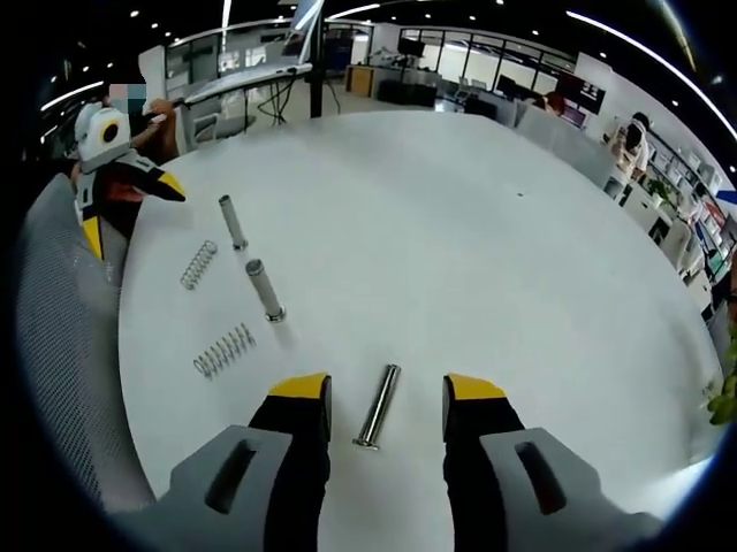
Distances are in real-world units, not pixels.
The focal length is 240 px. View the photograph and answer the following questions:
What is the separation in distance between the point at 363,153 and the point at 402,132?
0.555 ft

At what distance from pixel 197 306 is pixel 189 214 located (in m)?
0.16

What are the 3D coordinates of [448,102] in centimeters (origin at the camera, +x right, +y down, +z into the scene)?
(138.8, -334.1, 384.2)

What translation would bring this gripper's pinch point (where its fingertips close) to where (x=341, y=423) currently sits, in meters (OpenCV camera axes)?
(-0.027, 0.032, 0.003)

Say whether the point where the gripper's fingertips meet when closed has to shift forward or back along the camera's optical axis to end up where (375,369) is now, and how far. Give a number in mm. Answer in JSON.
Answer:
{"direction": "forward", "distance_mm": 30}

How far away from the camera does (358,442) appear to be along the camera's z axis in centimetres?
12.0

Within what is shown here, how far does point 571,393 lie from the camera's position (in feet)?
0.47

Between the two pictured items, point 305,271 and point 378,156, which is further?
point 378,156

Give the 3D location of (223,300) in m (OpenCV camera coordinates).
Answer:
(-0.129, 0.024, 0.174)

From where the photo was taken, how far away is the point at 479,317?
0.625 feet

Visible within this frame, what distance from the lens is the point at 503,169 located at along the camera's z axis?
0.42 m

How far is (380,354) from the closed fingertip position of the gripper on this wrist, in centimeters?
3.8

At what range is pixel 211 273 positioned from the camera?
0.19 m

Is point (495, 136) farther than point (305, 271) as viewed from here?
Yes

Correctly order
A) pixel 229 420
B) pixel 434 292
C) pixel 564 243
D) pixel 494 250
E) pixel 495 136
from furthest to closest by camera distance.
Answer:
1. pixel 495 136
2. pixel 564 243
3. pixel 494 250
4. pixel 434 292
5. pixel 229 420

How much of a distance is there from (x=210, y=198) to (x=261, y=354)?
24.7cm

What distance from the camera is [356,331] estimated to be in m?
0.17

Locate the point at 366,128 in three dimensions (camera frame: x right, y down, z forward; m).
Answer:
(-0.026, -0.324, 0.482)

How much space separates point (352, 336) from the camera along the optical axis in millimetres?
170

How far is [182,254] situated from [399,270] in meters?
0.23

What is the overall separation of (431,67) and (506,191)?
18.811 feet

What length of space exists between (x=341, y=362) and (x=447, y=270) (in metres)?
0.13

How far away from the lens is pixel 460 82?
3.55m

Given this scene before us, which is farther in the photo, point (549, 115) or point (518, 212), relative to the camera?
point (549, 115)

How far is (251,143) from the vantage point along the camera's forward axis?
401mm

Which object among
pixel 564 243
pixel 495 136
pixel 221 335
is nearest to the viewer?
pixel 221 335

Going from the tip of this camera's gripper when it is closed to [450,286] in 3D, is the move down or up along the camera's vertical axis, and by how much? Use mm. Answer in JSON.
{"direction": "up", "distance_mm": 48}
